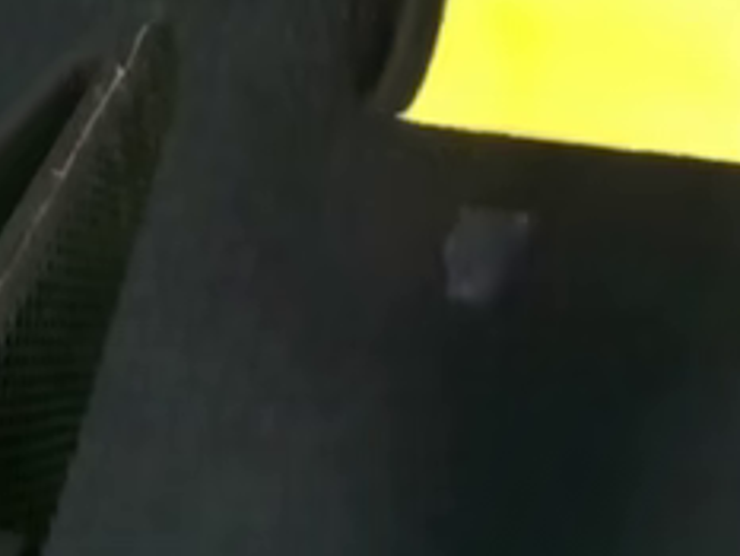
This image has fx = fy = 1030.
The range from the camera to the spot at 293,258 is 0.258 m.
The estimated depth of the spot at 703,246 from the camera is 0.274 m.
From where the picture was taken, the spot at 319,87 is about 0.245 m away.
